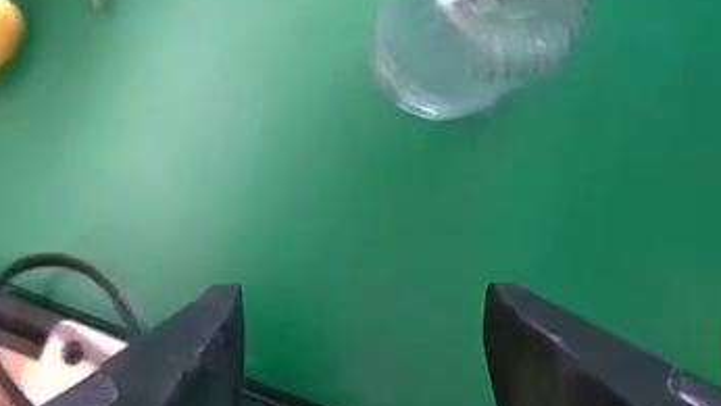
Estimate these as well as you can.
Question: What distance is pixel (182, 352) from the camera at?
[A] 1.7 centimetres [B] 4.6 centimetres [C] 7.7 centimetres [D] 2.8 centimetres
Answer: C

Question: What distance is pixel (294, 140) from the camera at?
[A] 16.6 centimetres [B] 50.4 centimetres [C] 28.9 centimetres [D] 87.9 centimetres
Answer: C

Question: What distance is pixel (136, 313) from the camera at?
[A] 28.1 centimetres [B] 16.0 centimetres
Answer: A

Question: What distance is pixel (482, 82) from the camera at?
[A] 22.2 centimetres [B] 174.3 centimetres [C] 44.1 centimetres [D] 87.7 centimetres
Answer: A

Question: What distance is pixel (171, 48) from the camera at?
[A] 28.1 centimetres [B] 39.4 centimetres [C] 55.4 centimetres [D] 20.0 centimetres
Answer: A

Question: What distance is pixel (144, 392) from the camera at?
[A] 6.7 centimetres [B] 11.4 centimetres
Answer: A

